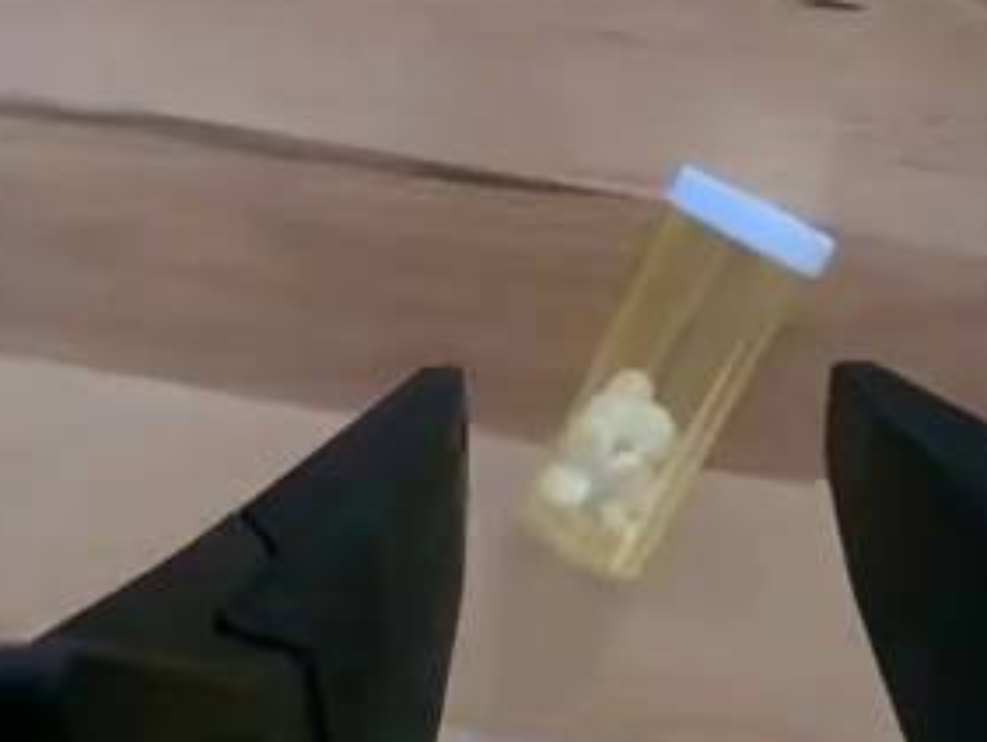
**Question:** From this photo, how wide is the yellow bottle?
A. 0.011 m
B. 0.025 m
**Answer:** B

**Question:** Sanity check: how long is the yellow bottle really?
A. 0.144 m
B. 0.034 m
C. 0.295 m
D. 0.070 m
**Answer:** D

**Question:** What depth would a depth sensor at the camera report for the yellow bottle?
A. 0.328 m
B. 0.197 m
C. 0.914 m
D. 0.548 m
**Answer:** B

